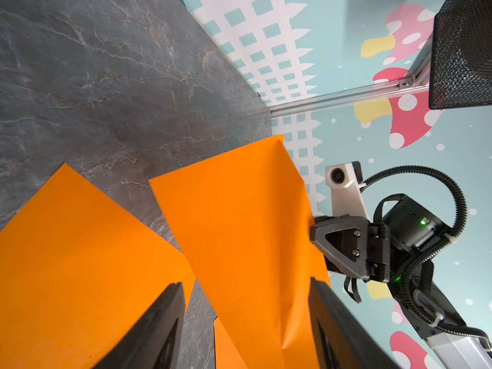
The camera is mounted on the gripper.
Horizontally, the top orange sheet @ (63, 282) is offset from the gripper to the left.
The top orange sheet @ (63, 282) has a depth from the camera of 5 inches.
